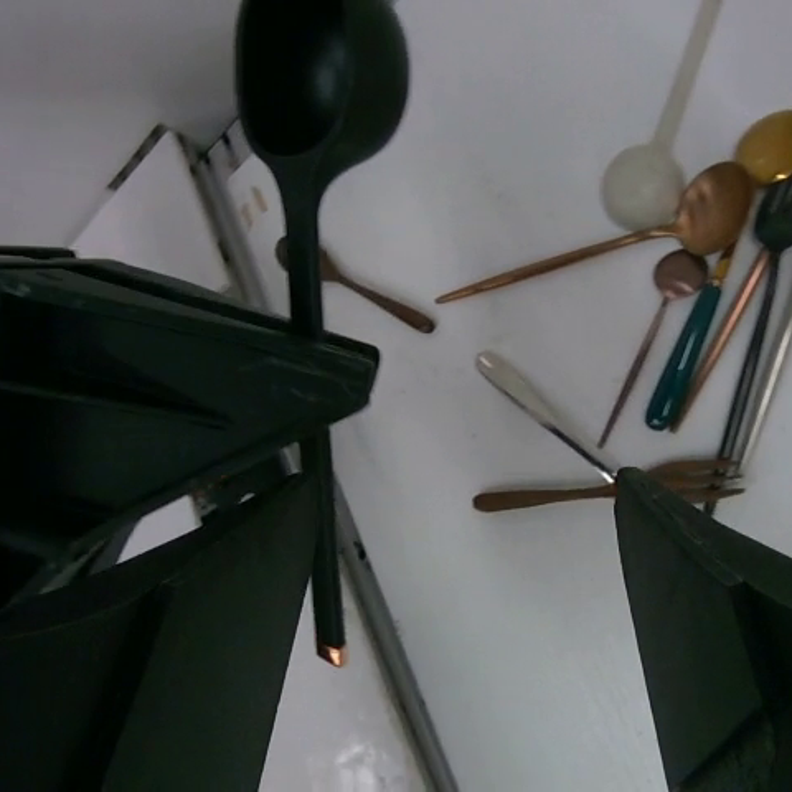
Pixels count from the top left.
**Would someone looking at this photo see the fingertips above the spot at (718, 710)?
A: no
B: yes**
B

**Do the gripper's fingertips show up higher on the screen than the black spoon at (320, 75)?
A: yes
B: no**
B

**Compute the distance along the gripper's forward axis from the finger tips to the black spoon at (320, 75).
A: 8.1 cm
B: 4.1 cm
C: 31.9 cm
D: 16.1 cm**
A

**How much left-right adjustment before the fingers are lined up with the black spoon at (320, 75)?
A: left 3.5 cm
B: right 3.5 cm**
A

